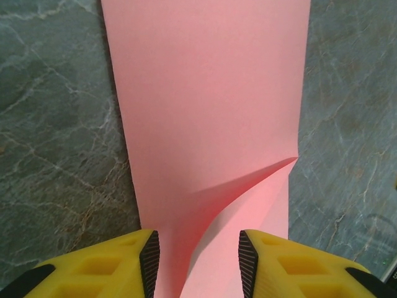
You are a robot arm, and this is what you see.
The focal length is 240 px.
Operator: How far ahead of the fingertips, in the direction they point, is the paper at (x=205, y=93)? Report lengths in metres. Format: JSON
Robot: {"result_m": 0.032}
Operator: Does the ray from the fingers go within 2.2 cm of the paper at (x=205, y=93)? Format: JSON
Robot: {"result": false}
